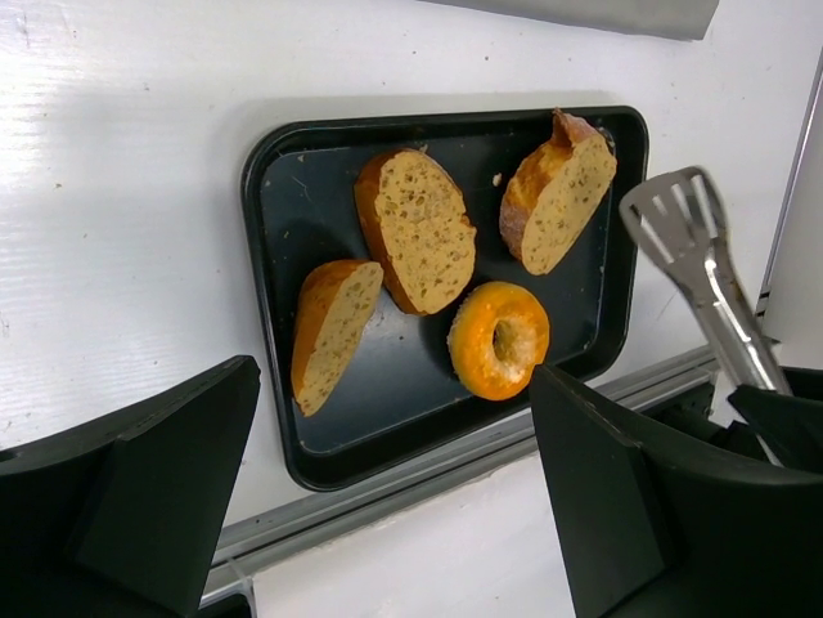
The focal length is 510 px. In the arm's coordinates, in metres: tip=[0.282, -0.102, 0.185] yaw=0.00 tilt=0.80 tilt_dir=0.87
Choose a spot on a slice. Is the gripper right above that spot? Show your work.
Slice: pixel (341, 290)
Where the gripper would land: (235, 265)
Offset right in the image ≈ 0.045 m
Offset up in the image ≈ -0.011 m
Image right, in the arm's axes = (cos(yaw), sin(yaw)) = (cos(0.00), sin(0.00)) = (1.000, 0.000)
Image up, in the arm's axes = (-sin(yaw), cos(yaw)) = (0.000, 1.000)
Move = offset right × image right + offset up × image up = 0.045 × (1.000, 0.000) + (-0.011) × (0.000, 1.000) = (0.045, -0.011) m
Target = tip + move = (0.282, -0.102) + (0.045, -0.011) = (0.327, -0.113) m
Distance to move = √(0.045² + (-0.011)²) = 0.046 m
Lined up (within 0.02 m)? 0.046 ≥ 0.02, so no
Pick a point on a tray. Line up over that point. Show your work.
Tray: pixel (399, 404)
Where the gripper would land: (235, 265)
Offset right in the image ≈ 0.112 m
Offset up in the image ≈ -0.122 m
Image right, in the arm's axes = (cos(yaw), sin(yaw)) = (cos(0.00), sin(0.00)) = (1.000, 0.000)
Image up, in the arm's axes = (-sin(yaw), cos(yaw)) = (0.000, 1.000)
Move = offset right × image right + offset up × image up = 0.112 × (1.000, 0.000) + (-0.122) × (0.000, 1.000) = (0.112, -0.122) m
Target = tip + move = (0.282, -0.102) + (0.112, -0.122) = (0.394, -0.224) m
Distance to move = √(0.112² + (-0.122)²) = 0.166 m
Lined up before moving (within 0.02 m)? 0.166 ≥ 0.02, so no
